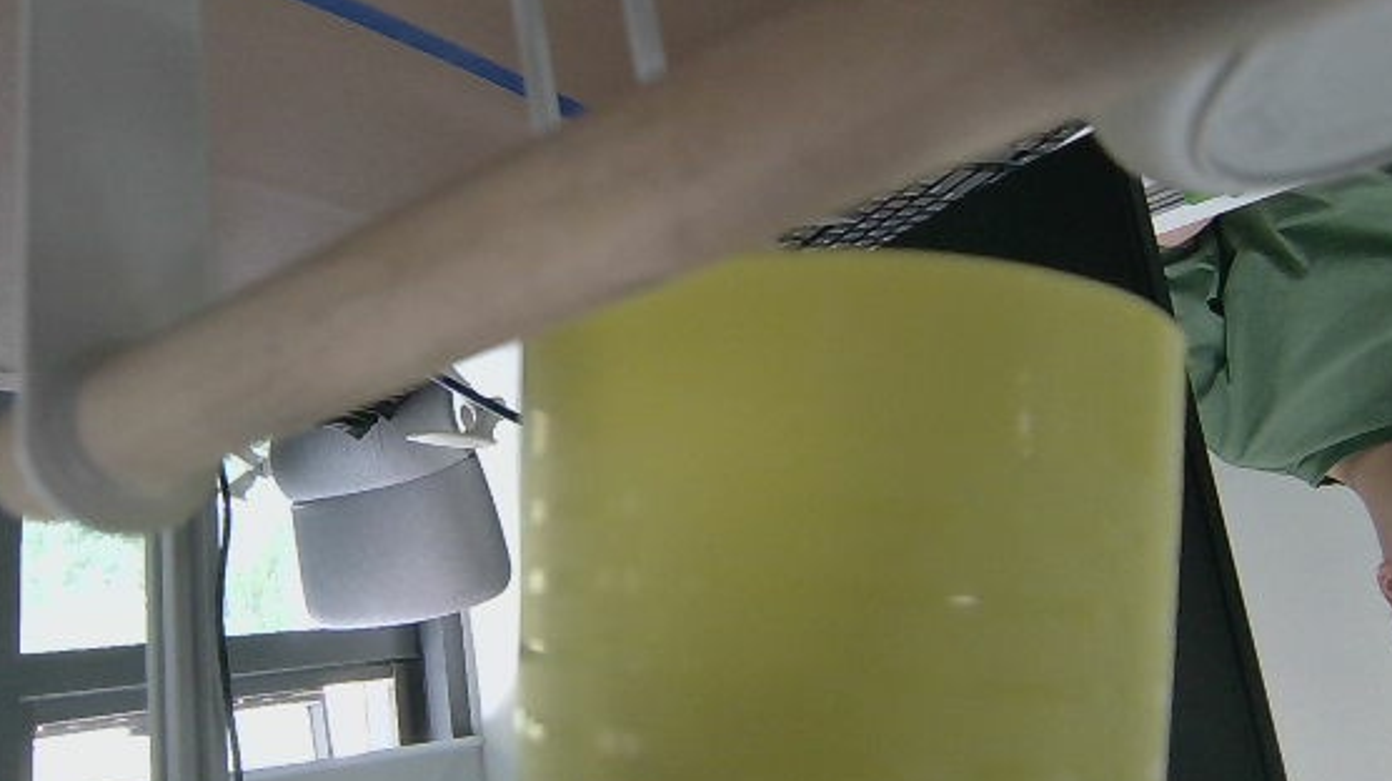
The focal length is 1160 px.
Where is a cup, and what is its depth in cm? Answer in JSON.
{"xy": [857, 494], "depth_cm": 9.7}
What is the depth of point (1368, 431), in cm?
126.2
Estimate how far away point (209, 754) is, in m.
0.608
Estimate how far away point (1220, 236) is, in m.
1.271
